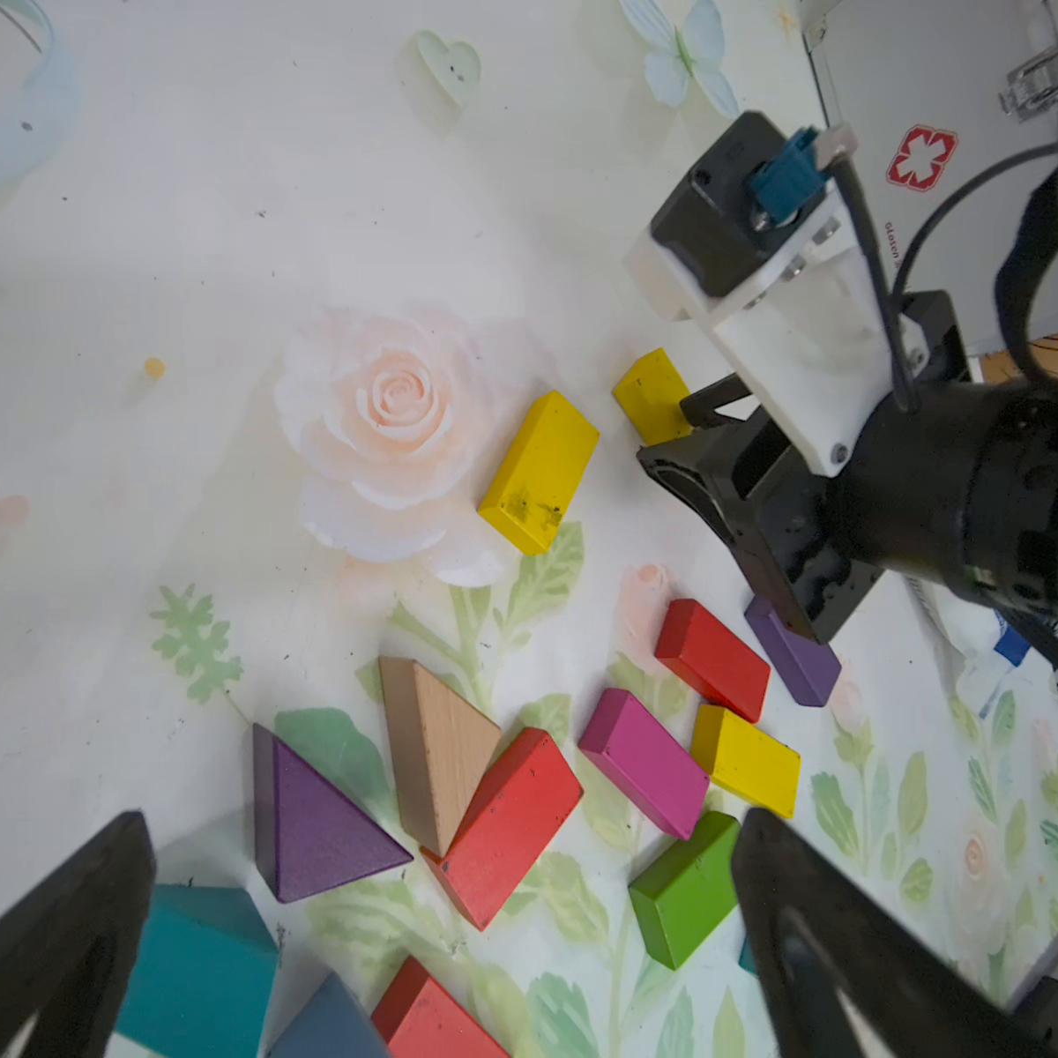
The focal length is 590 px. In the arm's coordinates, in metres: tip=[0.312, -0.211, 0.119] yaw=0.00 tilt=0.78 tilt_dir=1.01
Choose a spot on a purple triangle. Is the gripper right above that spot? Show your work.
Purple triangle: at (309, 824)
Going straight down, the gripper lands at: (287, 732)
Error right in the image ≈ 0.000 m
Error up in the image ≈ -0.019 m
Image right, in the arm's axes = (cos(yaw), sin(yaw)) = (cos(0.00), sin(0.00)) = (1.000, 0.000)
Image up, in the arm's axes = (-sin(yaw), cos(yaw)) = (0.000, 1.000)
Move = error right * image right + error up * image up = 0.000 * (1.000, 0.000) + (-0.019) * (0.000, 1.000) = (0.000, -0.019) m
New position = tip + move = (0.312, -0.211) + (0.000, -0.019) = (0.312, -0.230) m
Distance to move = sqrt(0.000^2 + (-0.019)^2) = 0.019 m
Lined up (within 0.02 m)? 0.019 < 0.02, so yes
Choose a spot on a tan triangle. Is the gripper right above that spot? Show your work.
Tan triangle: at (433, 747)
Going straight down, the gripper lands at: (287, 732)
Error right in the image ≈ 0.040 m
Error up in the image ≈ -0.004 m
Image right, in the arm's axes = (cos(yaw), sin(yaw)) = (cos(0.00), sin(0.00)) = (1.000, 0.000)
Image up, in the arm's axes = (-sin(yaw), cos(yaw)) = (0.000, 1.000)
Move = error right * image right + error up * image up = 0.040 * (1.000, 0.000) + (-0.004) * (0.000, 1.000) = (0.040, -0.004) m
New position = tip + move = (0.312, -0.211) + (0.040, -0.004) = (0.352, -0.215) m
Distance to move = sqrt(0.040^2 + (-0.004)^2) = 0.040 m
Lined up (within 0.02 m)? 0.040 >= 0.02, so no
